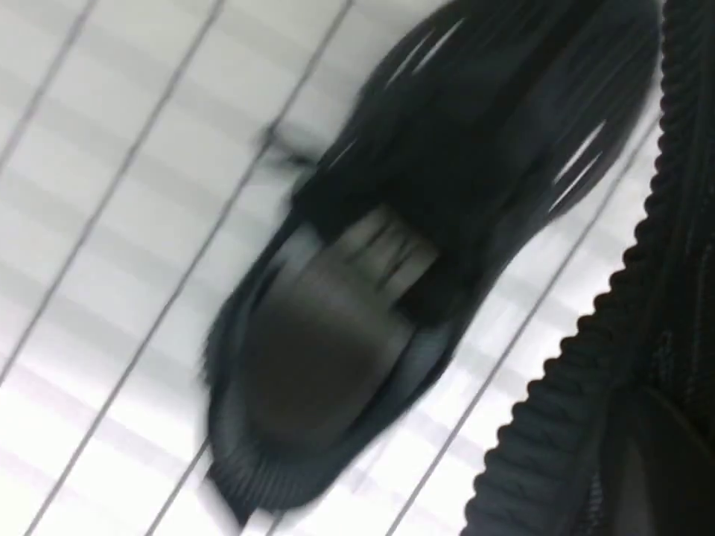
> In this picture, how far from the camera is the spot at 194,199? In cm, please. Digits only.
31.6
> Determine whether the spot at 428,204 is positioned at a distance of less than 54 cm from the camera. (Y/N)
Y
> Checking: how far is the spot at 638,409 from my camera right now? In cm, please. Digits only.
9.6
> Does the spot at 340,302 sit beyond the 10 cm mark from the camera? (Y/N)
Y
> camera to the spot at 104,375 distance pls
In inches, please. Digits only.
12.8
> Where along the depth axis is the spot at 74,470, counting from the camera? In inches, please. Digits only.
12.9
